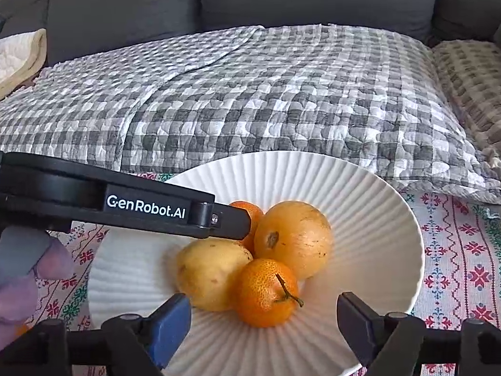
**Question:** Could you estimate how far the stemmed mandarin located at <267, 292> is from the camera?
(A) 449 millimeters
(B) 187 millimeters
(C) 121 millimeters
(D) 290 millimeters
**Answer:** (B) 187 millimeters

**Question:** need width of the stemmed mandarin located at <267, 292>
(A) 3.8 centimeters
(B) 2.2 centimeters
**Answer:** (A) 3.8 centimeters

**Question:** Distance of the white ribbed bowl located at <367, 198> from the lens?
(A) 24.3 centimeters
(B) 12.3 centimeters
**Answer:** (A) 24.3 centimeters

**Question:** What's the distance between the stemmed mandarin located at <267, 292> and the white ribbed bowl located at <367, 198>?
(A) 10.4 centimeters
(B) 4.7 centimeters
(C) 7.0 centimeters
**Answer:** (A) 10.4 centimeters

